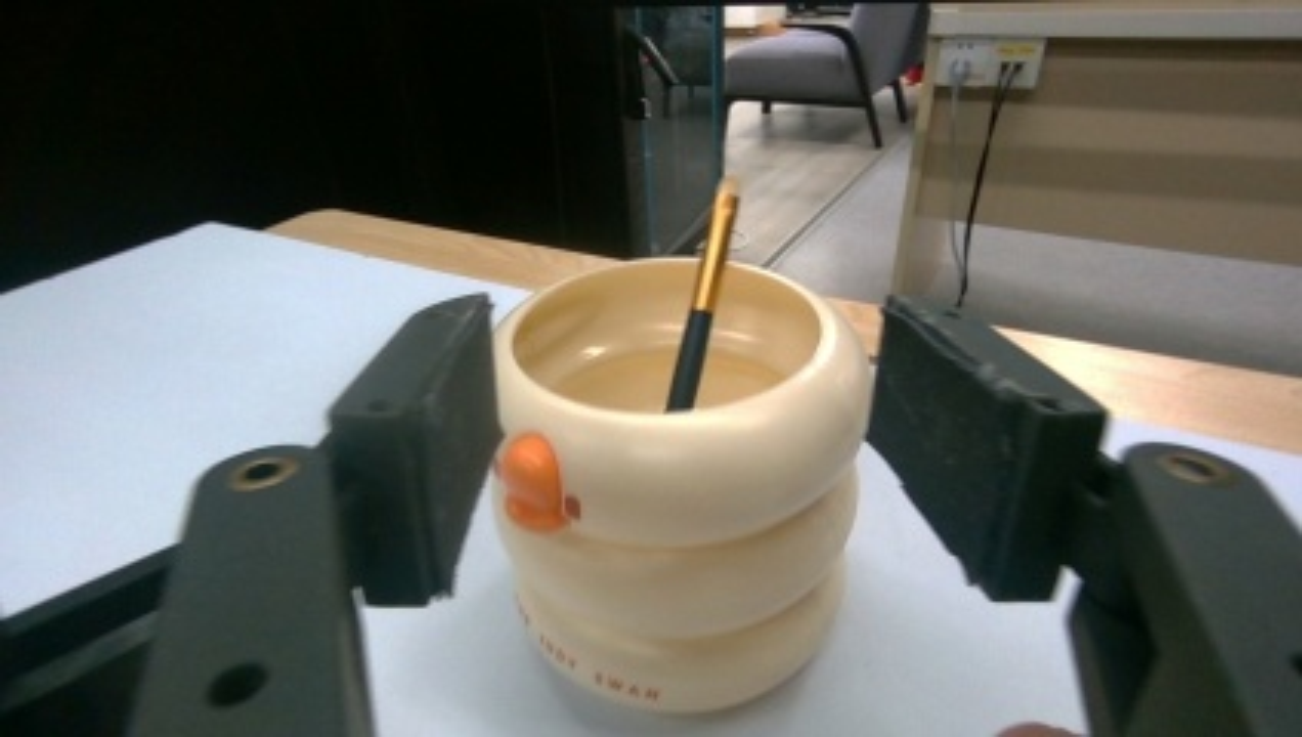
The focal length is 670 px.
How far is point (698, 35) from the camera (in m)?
1.76
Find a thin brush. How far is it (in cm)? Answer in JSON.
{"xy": [701, 302], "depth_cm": 18.8}
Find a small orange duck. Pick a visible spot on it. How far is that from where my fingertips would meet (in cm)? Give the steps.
Where the fingertips would meet: pixel (701, 406), depth ≈ 11.2 cm
Small orange duck: pixel (529, 477), depth ≈ 13.8 cm
Forward = object depth - fingertip depth = 13.8 - 11.2 = 2.6 cm
Right of the fingertips ≈ -3.3 cm
Down from the fingertips ≈ 1.6 cm
Total distance = √(forward² + right² + down²) = √(2.6² + (-3.3)² + 1.6²) = 4.5 cm
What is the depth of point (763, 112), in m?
3.81
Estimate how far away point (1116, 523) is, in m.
0.07
